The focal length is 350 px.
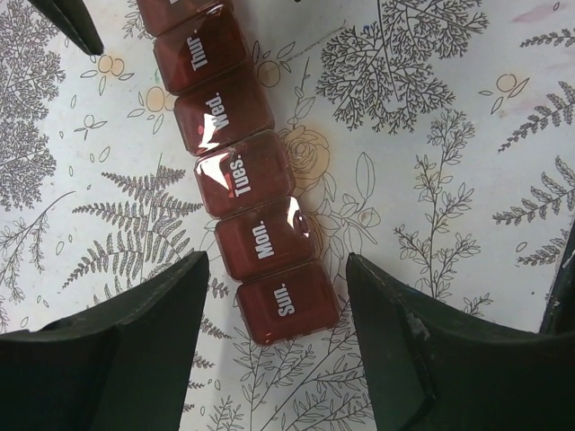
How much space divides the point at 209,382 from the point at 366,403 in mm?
77

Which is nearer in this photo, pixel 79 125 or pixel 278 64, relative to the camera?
pixel 278 64

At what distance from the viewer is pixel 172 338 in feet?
0.337

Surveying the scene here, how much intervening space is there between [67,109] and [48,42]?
0.131ft

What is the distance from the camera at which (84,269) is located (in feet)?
0.634

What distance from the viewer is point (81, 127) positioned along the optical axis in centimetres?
19.1

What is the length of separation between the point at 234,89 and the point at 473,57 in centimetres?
10.1

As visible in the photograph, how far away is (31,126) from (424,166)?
0.211 m

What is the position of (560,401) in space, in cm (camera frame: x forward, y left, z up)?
(4.1, -3.3, -2.1)

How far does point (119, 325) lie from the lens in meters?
0.072

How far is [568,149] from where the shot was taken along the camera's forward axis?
0.457 feet

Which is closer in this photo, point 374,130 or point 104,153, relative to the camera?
point 374,130

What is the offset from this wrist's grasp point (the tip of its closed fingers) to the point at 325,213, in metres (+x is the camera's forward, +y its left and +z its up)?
(0.013, -0.022, 0.020)

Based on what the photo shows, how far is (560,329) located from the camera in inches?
5.61

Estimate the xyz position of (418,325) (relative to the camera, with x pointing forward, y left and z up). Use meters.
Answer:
(0.076, -0.030, -0.023)

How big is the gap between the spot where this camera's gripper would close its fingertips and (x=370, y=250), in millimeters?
43

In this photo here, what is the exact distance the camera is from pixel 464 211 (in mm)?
149

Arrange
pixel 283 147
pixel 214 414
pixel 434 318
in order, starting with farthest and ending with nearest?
pixel 214 414
pixel 283 147
pixel 434 318

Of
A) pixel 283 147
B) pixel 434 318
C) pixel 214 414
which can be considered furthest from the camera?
pixel 214 414

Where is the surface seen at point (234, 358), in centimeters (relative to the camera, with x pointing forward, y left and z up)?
(17.4, 2.3, -6.9)

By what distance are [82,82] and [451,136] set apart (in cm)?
19.0

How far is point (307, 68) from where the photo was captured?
0.162m

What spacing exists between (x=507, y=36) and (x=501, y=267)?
0.095 meters

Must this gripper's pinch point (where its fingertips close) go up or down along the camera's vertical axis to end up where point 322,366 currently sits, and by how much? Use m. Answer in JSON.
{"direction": "down", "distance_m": 0.051}

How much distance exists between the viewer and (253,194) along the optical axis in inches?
5.72

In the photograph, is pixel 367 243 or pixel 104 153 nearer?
pixel 367 243

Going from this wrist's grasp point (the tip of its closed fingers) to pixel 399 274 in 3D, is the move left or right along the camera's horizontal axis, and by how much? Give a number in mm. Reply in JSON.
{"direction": "right", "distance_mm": 54}
